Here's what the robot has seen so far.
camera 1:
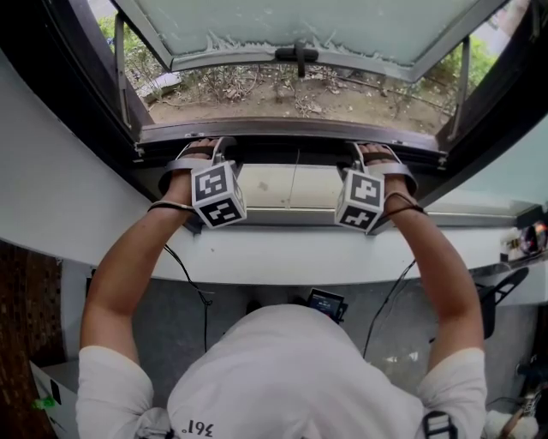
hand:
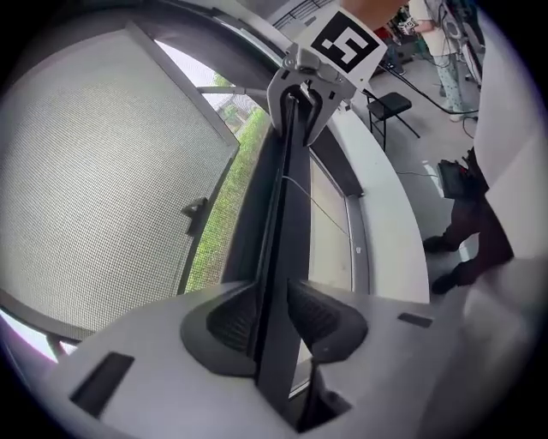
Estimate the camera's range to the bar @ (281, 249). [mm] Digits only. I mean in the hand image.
120
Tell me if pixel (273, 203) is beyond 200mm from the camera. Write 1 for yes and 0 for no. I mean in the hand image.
0
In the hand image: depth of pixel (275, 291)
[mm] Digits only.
105
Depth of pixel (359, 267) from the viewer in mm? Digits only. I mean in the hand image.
591
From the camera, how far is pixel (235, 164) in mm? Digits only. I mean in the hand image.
512
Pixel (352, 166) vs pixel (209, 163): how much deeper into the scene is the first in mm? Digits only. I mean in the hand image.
463
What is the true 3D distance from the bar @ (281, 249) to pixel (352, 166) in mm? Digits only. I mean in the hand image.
1115
